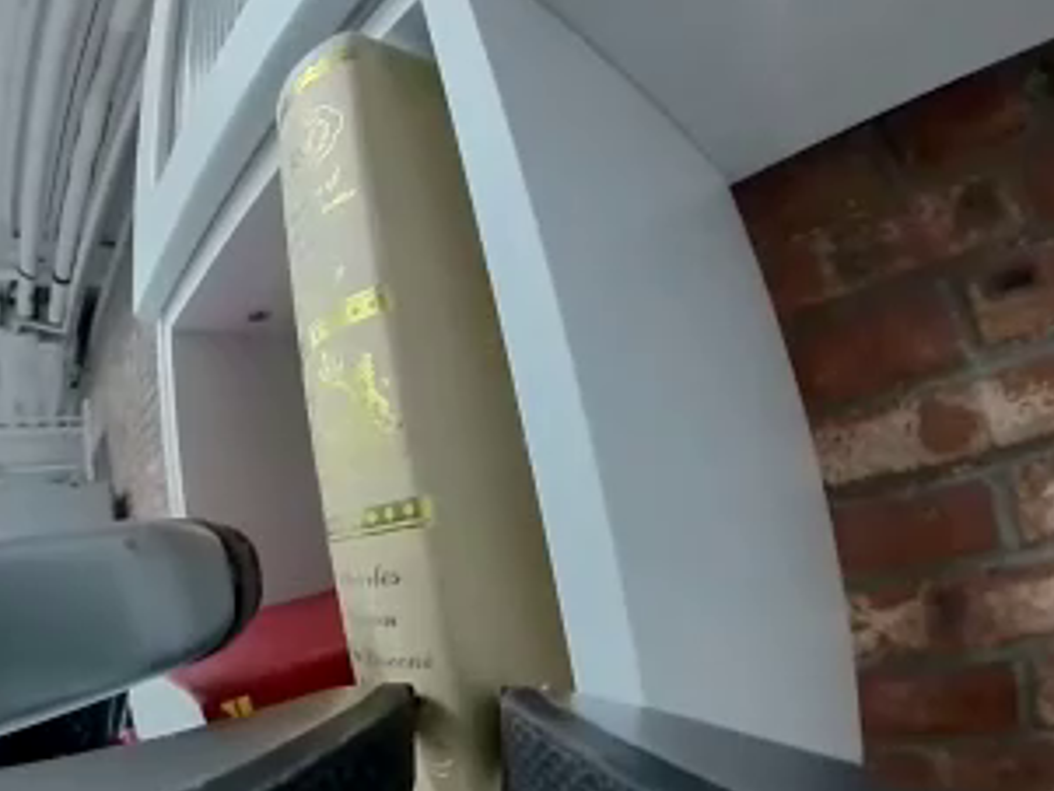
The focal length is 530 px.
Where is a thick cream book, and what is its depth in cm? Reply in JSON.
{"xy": [407, 386], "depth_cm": 10.4}
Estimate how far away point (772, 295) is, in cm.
32.9
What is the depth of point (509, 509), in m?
0.10
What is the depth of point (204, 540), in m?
0.07
